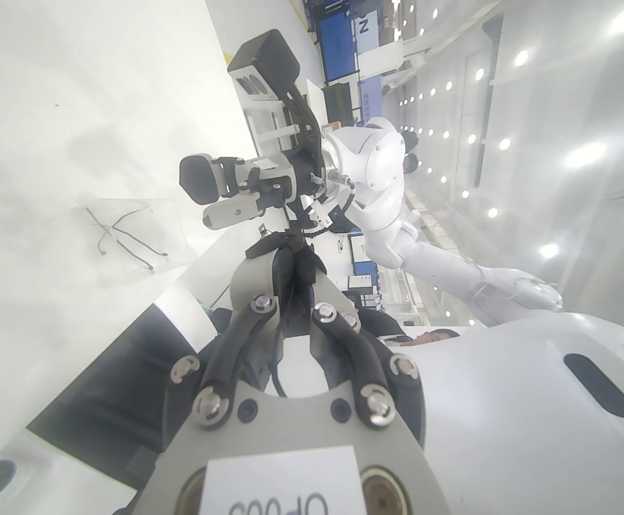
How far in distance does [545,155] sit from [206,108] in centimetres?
526.4

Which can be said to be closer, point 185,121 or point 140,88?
point 140,88

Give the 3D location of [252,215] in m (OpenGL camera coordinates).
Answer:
(-0.045, 0.038, -0.205)

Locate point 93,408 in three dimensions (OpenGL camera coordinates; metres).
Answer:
(-0.481, -0.356, -0.507)

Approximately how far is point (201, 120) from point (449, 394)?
2.037 feet

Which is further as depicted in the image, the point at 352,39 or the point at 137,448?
the point at 352,39

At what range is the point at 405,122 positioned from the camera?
238.26 inches

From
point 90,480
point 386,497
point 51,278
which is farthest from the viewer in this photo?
point 90,480

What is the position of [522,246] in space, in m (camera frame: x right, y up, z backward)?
(4.064, 0.168, -3.977)

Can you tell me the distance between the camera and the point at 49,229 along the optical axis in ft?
0.69

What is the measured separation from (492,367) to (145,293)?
485mm

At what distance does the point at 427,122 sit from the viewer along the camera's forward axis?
580.2 centimetres

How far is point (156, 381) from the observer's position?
611 mm

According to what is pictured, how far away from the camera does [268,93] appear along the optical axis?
186 mm

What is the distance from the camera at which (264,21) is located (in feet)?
8.24

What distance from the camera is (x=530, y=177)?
146.18 inches

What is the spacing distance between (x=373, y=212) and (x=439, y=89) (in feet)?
23.65

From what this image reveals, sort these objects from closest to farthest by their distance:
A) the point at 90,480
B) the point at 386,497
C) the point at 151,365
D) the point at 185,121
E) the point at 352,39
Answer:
the point at 386,497
the point at 185,121
the point at 90,480
the point at 151,365
the point at 352,39

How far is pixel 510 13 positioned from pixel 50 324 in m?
6.60

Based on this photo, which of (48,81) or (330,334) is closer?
(330,334)

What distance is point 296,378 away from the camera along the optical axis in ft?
1.17

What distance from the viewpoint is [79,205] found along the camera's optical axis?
0.768ft

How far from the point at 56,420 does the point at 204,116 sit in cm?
67.7
